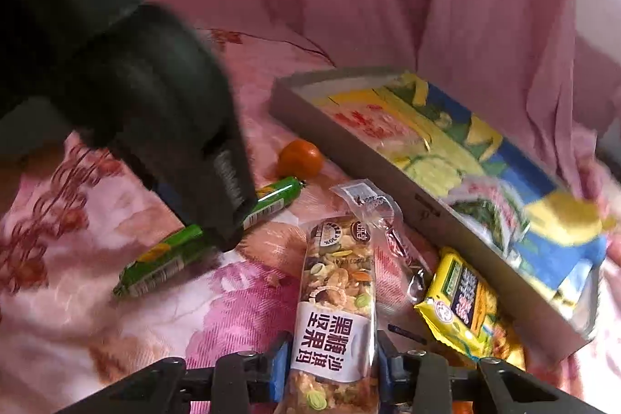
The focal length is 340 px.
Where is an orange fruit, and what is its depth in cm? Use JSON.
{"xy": [301, 159], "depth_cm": 24.6}
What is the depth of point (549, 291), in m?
0.271
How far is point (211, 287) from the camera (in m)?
0.180
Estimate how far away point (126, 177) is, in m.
0.197
